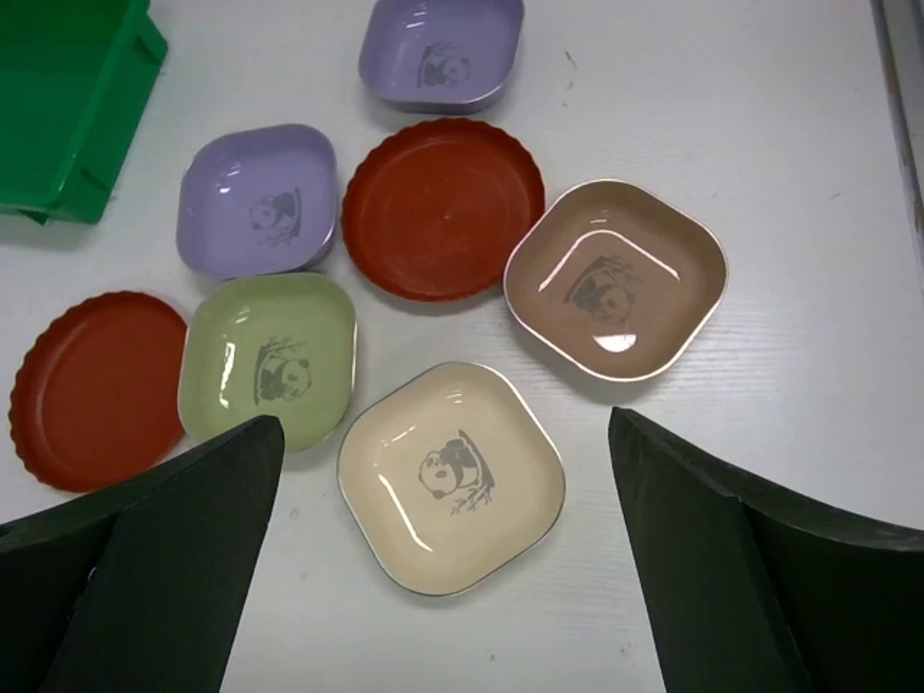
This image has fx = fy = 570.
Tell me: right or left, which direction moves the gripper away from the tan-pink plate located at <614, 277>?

left

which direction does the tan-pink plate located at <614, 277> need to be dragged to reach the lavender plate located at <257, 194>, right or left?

left

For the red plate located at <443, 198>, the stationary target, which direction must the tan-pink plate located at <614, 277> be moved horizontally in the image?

left

